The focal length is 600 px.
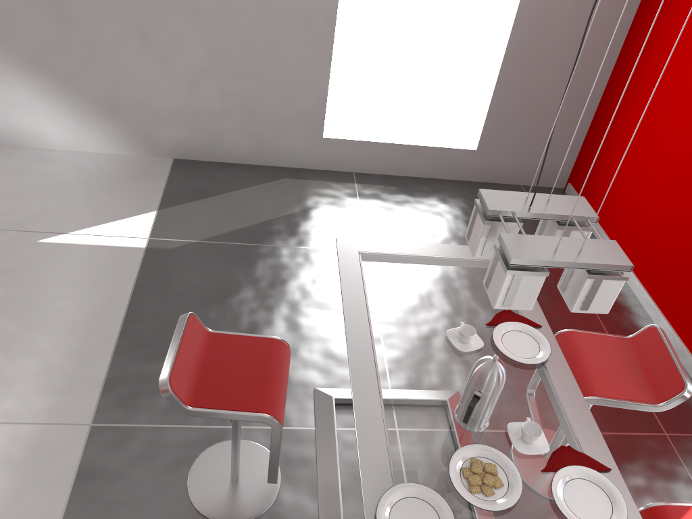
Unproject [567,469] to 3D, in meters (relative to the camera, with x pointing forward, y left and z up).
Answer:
(1.78, -0.66, -0.62)

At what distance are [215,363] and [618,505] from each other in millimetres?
1428

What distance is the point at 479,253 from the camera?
159 cm

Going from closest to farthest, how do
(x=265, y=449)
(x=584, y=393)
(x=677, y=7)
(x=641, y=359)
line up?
(x=584, y=393), (x=641, y=359), (x=265, y=449), (x=677, y=7)

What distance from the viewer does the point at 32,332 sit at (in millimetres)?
3251

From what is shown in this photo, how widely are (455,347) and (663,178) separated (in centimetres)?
270

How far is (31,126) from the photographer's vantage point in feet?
15.2

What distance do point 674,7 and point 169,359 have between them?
3961 millimetres

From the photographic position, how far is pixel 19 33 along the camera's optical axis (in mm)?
4203

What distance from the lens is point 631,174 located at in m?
4.38

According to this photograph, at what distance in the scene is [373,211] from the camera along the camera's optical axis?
183 inches

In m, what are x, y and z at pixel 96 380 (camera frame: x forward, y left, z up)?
(3.06, 1.27, -0.62)

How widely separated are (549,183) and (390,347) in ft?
12.3

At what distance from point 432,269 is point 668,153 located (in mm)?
2438

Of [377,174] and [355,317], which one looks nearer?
[355,317]

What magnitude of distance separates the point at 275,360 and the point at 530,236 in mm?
1239

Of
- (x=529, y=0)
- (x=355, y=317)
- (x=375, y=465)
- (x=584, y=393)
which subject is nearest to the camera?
(x=375, y=465)

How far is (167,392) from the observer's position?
2.05 m

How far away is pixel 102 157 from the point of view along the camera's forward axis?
4.76m

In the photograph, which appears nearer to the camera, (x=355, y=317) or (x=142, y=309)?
(x=355, y=317)

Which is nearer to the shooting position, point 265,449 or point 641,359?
point 641,359

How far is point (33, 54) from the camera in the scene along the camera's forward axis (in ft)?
14.1

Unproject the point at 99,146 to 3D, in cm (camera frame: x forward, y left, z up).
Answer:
(478, 196, 90)
